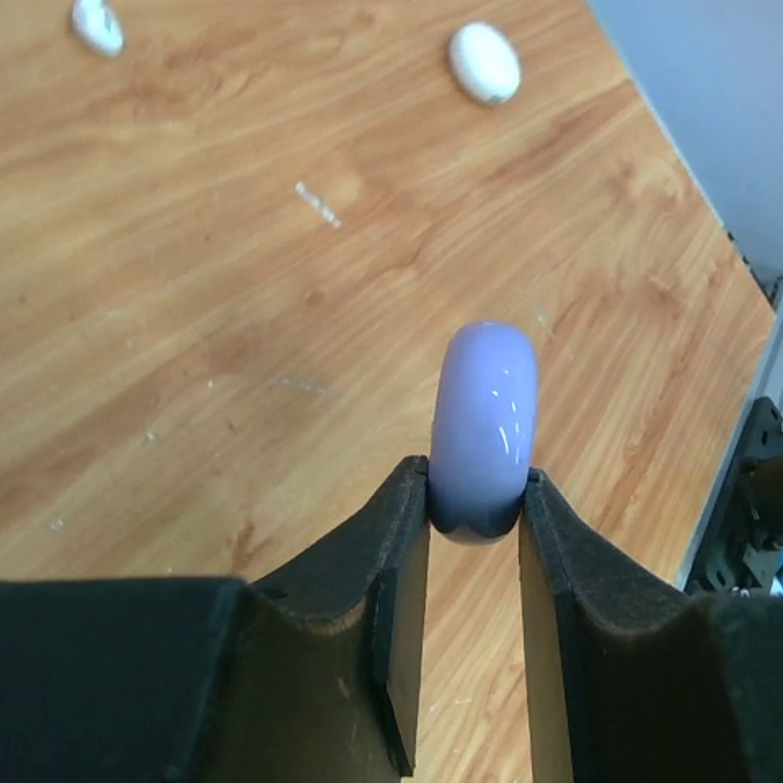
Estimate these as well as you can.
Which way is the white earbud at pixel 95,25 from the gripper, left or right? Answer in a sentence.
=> With respect to the fingers, the white earbud at pixel 95,25 is located on the left.
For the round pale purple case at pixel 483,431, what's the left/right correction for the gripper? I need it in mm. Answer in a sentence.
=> Taken left-right from the claw, the round pale purple case is located 2 millimetres to the right.
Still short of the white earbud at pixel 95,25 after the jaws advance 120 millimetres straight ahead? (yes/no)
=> yes
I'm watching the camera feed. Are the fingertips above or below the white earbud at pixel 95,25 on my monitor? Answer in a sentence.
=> In the photo, the fingertips are below the white earbud at pixel 95,25.
